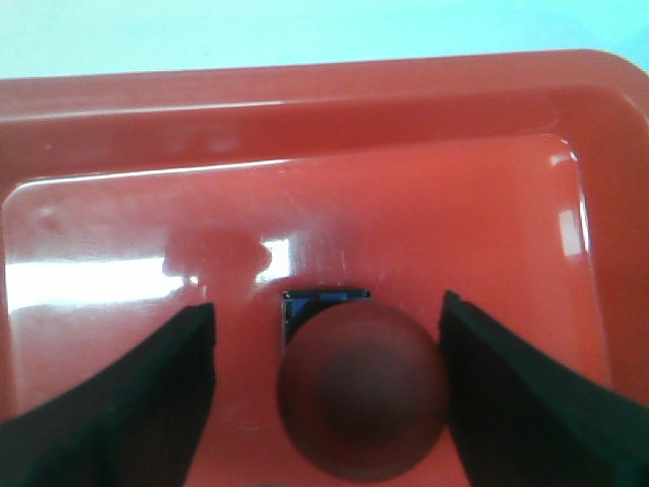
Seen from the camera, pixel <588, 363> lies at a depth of 8.0 in.
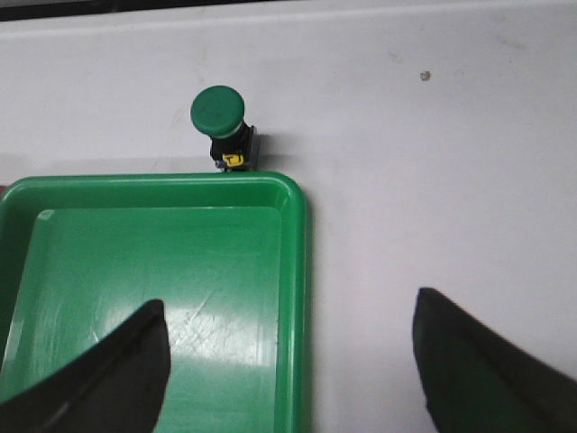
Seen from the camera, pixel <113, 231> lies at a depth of 14.6 in.
